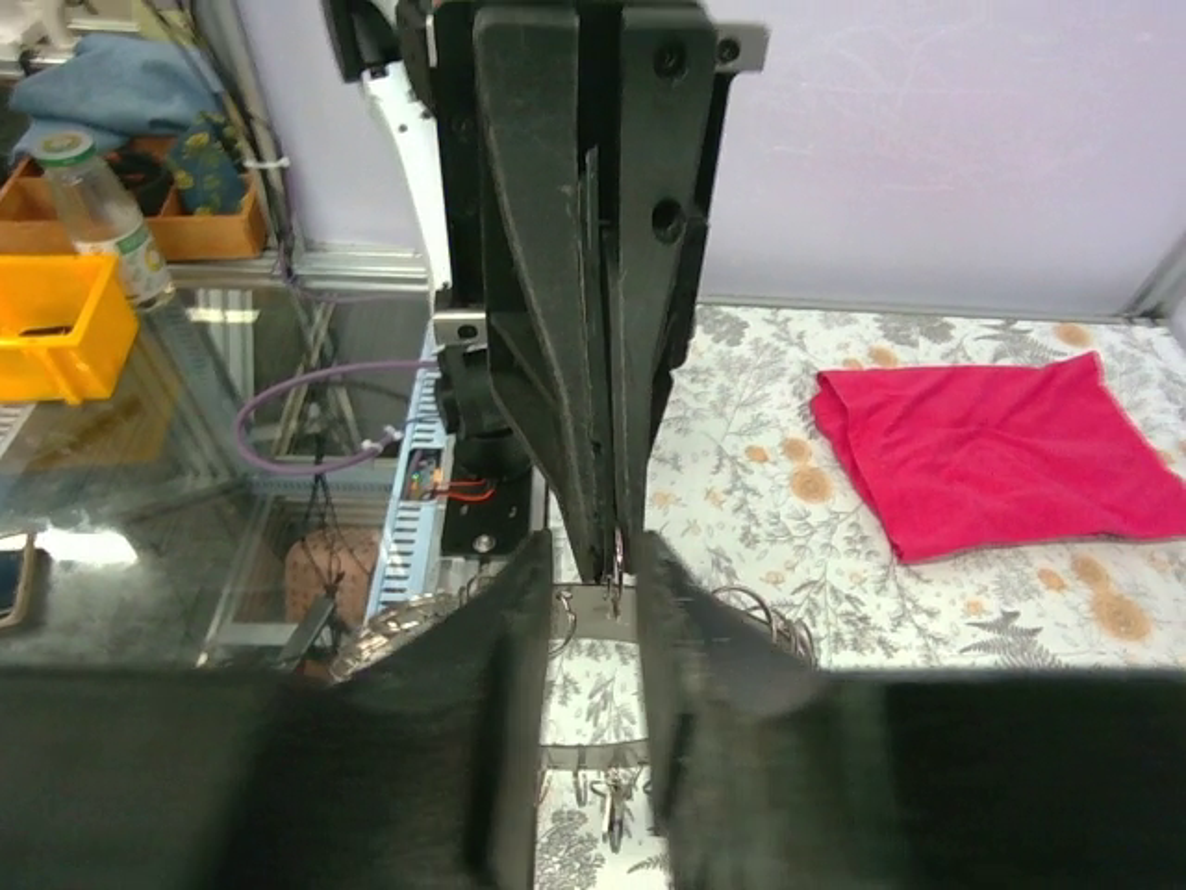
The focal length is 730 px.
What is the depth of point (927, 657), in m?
0.549
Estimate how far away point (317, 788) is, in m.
0.050
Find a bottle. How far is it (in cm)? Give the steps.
Location: (100, 217)
Endpoints: (70, 238), (135, 204)
Size in pixels = √((135 − 70)² + (238 − 204)²) = 73 px
Actual size ≈ 6.4 cm
Depth = focal length × actual size / size in pixels = 730 × 6.4 / 73 = 64.0 cm
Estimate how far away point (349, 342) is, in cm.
74.1
